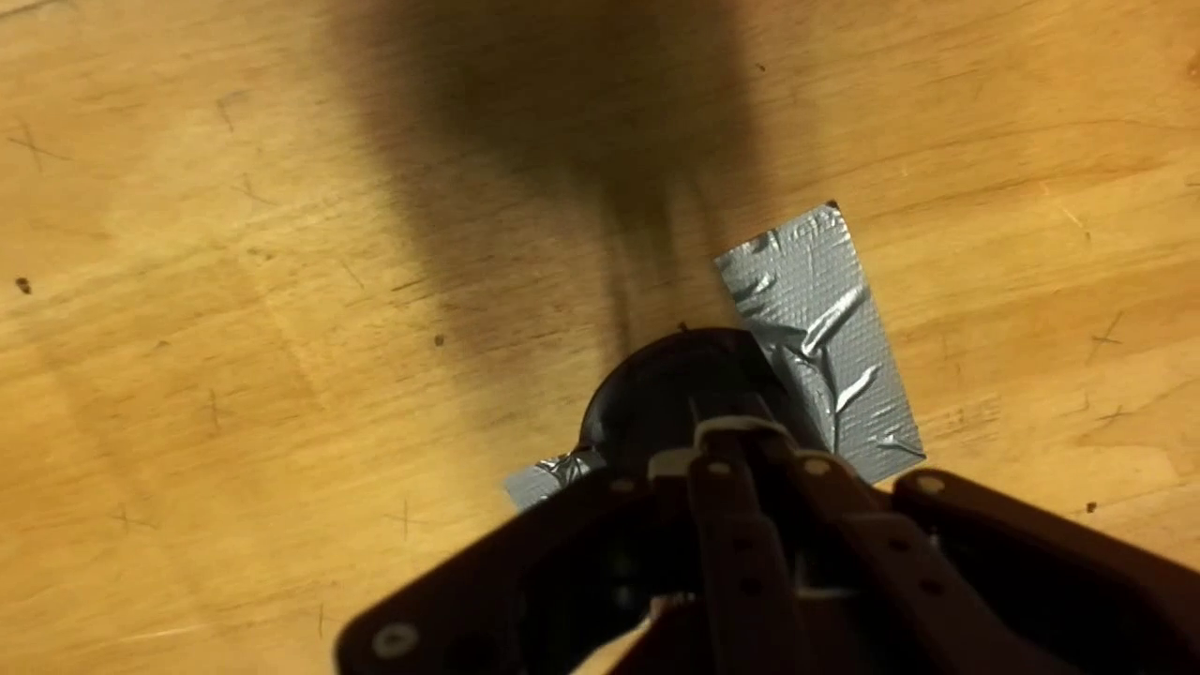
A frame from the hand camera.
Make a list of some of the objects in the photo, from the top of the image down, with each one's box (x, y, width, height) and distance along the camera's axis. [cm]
silver duct tape: [715, 202, 209, 280], 25.9 cm
black round object: [577, 328, 235, 147], 25.0 cm

